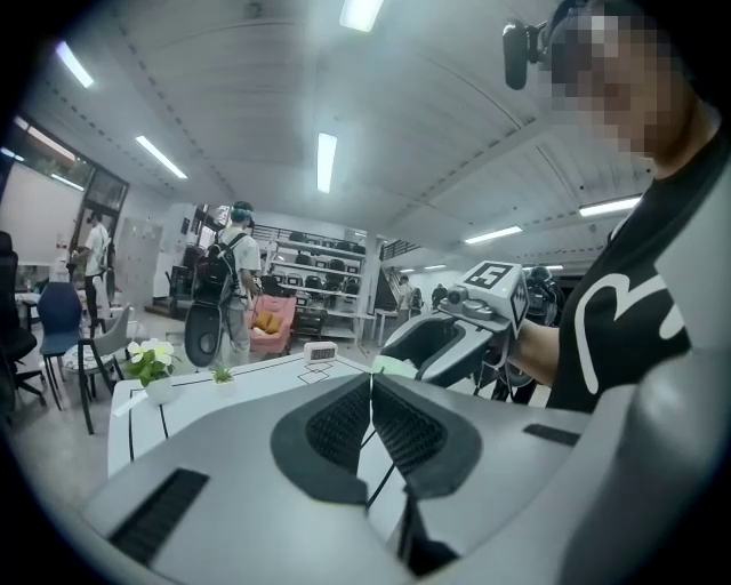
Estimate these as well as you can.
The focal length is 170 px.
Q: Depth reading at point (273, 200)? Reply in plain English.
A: Maybe 326 cm.
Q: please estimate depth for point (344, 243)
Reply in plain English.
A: 369 cm.
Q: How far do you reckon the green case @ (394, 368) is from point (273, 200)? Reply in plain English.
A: The distance is about 428 cm.
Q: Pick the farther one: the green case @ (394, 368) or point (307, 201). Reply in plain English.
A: My answer is point (307, 201).
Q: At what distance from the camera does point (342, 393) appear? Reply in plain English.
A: Maybe 8 cm.
